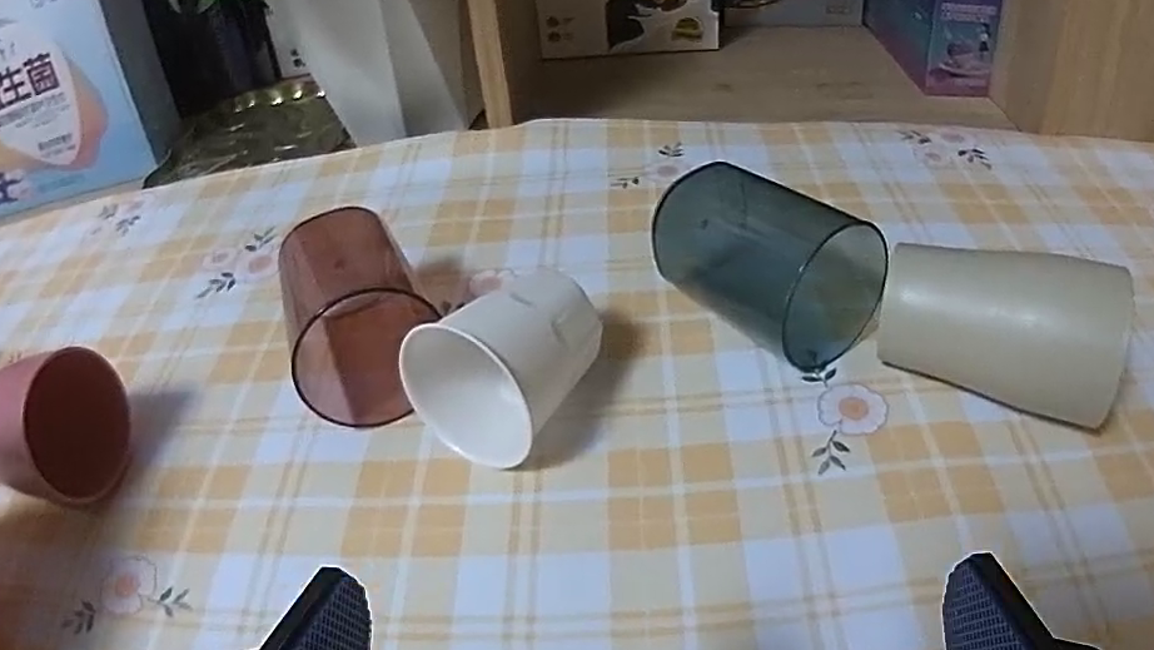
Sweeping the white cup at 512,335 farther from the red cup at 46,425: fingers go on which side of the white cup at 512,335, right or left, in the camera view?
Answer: left
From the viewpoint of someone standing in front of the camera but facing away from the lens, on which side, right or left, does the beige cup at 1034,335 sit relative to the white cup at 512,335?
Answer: right
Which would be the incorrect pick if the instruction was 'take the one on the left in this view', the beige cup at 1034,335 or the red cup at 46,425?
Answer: the beige cup
